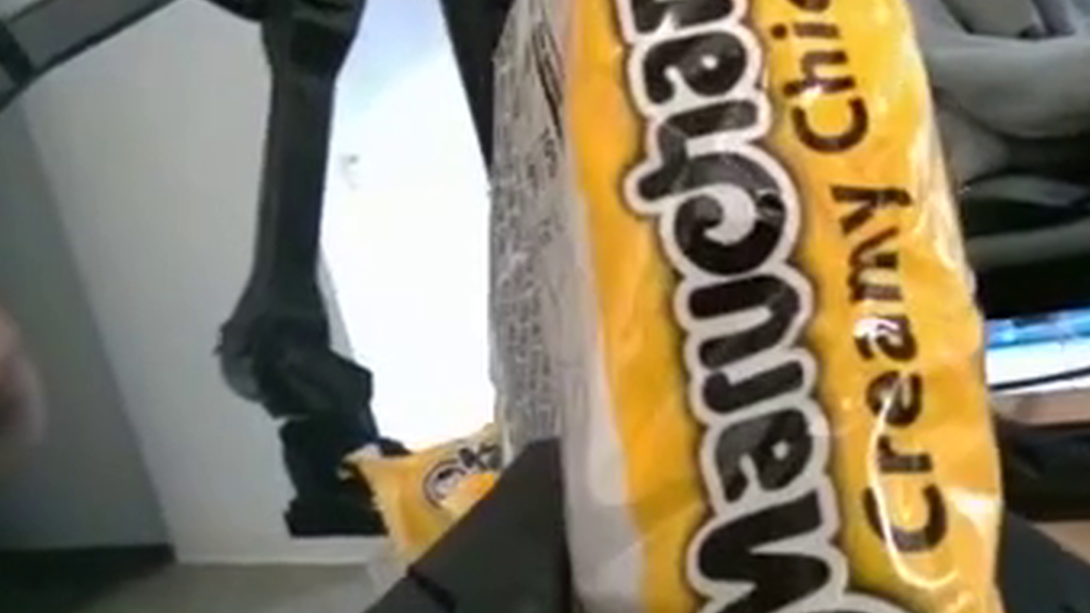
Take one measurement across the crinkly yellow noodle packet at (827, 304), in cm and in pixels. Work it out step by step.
True size: about 3.0 cm
Edges: (585, 331), (973, 288)
Apparent size = sqrt((973 - 585)^2 + (331 - 288)^2) = 390 px
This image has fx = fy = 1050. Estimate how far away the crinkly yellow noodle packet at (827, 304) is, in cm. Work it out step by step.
Depth = focal length * true size / apparent size = 1050 * 3.0 / 390 = 8.1 cm
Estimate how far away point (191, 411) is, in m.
3.71
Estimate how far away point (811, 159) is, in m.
0.08
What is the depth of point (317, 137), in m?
0.79
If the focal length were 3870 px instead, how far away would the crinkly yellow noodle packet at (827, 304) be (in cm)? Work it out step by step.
Depth = focal length * true size / apparent size = 3870 * 3.0 / 390 = 29.8 cm
